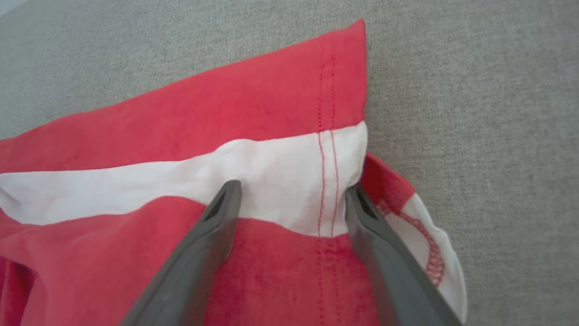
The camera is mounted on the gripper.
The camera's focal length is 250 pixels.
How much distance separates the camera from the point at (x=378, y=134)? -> 11.7 cm
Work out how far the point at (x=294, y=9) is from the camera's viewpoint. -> 15.0 cm
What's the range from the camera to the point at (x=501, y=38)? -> 10.7 cm
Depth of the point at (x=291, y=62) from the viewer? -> 12.5 cm
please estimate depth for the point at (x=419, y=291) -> 5.8 cm
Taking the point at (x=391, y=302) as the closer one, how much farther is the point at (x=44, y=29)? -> 20.4 cm
